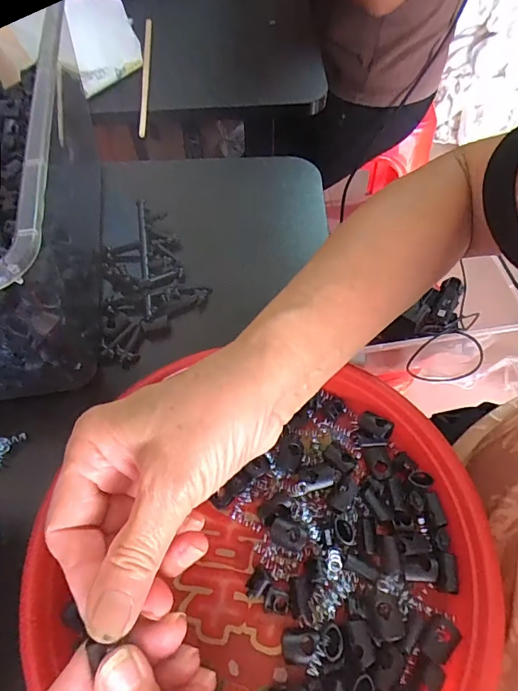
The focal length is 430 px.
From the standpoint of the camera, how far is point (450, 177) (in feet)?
0.920

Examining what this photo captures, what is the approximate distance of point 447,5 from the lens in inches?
25.74

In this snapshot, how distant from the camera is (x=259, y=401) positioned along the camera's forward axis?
18.1 centimetres

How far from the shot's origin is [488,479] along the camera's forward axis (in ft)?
0.971

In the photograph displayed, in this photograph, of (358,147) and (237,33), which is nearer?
(237,33)

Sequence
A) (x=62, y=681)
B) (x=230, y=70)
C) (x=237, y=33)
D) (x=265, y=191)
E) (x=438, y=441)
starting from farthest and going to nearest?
(x=230, y=70)
(x=237, y=33)
(x=265, y=191)
(x=438, y=441)
(x=62, y=681)

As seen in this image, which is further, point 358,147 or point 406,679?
point 358,147

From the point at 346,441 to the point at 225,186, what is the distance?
0.258m

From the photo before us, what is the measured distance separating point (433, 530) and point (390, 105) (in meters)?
0.749

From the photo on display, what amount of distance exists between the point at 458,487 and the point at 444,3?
73.7cm

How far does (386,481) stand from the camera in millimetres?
255

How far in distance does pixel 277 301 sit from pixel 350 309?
0.142 feet

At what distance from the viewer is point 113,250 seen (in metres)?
0.359

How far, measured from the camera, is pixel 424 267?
27.1 cm

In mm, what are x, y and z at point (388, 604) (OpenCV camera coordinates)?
(66, 131, 219)

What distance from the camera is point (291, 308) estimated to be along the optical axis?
0.206 m

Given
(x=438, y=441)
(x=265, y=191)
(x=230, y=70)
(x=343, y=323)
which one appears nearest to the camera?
(x=343, y=323)

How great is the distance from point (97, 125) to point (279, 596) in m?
0.477

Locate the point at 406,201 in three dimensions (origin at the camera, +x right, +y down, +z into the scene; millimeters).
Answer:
(96, -95, 283)

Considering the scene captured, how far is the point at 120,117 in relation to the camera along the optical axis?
46.3 centimetres

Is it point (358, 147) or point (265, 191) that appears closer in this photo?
point (265, 191)

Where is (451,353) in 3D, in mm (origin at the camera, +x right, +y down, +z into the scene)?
(327, 14, 732)

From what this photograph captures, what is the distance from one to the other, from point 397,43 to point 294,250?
18.55 inches
